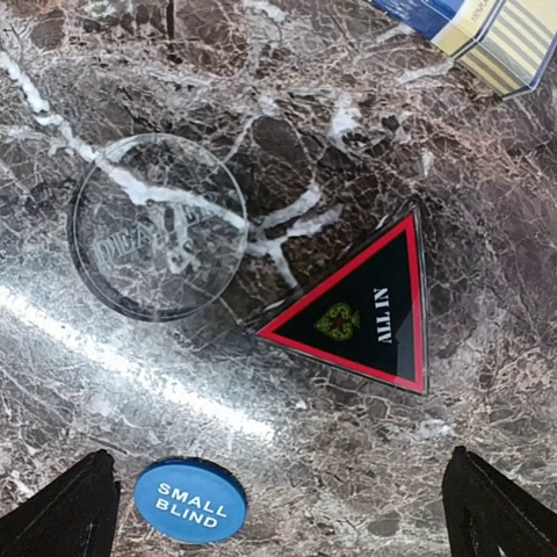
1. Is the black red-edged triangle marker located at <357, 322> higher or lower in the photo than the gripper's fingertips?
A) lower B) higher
B
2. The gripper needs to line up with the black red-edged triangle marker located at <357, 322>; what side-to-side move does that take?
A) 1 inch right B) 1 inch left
A
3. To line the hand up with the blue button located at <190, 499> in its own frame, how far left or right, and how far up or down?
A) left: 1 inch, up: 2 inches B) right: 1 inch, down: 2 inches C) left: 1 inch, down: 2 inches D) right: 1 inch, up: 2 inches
C
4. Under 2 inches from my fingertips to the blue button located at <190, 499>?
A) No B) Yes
A
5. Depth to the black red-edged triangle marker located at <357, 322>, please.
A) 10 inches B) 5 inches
B
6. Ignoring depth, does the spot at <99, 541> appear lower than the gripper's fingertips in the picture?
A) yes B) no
A
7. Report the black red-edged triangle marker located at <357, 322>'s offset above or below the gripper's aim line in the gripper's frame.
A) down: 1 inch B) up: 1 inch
B
